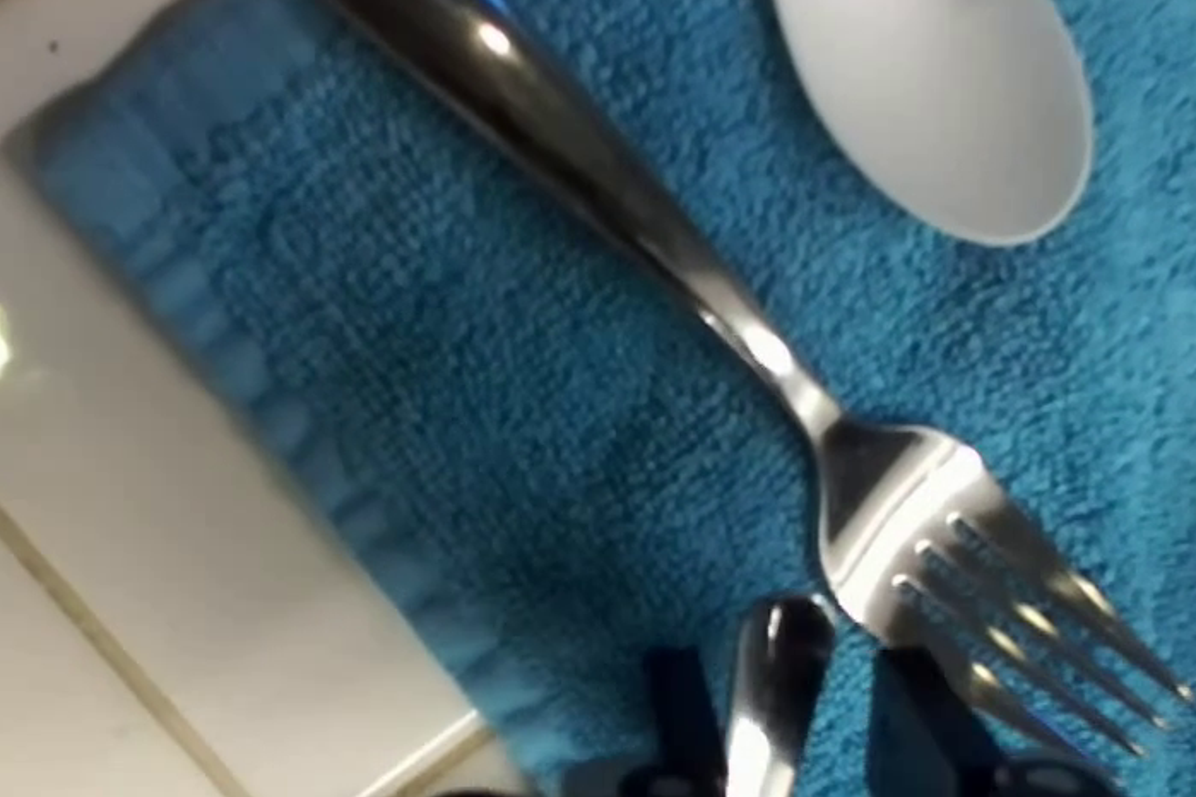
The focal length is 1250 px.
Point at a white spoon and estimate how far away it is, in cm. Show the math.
Pixel: (923, 31)
Edges: (810, 99), (1089, 99)
Size in pixels = 1089 - 810 = 279 px
Actual size ~ 3.9 cm
Distance = focal length * actual size / size in pixels = 1250 * 3.9 / 279 = 17.5 cm
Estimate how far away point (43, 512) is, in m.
0.156
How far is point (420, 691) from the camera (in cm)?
17.5
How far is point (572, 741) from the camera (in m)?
0.180
